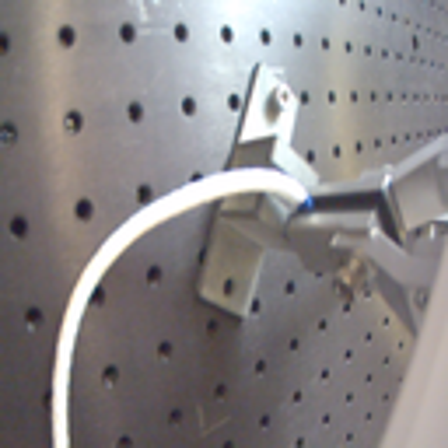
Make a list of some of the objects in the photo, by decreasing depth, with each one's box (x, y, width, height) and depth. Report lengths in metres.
1. silver metal bracket: [200, 66, 118, 252], 0.153 m
2. white cable: [52, 168, 256, 280], 0.126 m

